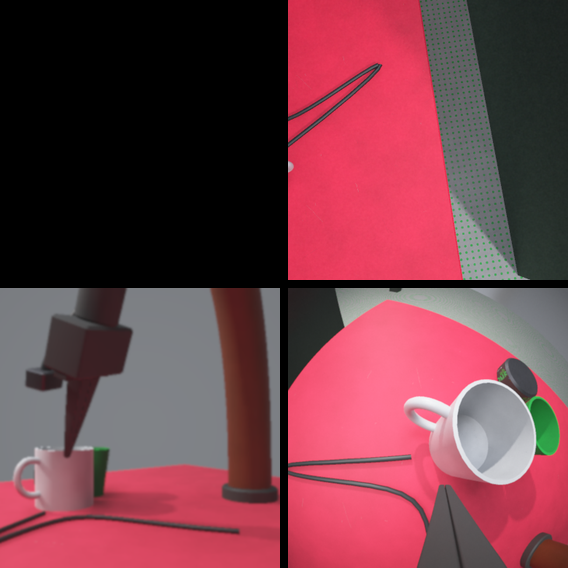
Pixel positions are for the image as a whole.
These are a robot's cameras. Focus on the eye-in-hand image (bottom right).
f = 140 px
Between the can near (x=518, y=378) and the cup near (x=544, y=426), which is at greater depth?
The can.
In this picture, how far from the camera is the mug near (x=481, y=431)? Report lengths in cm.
18.3 centimeters.
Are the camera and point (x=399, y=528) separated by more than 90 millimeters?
Yes.
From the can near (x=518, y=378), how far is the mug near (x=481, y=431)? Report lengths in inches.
4.5 inches.
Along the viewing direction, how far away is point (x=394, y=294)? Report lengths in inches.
64.5 inches.
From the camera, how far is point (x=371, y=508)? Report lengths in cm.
13.7 centimeters.
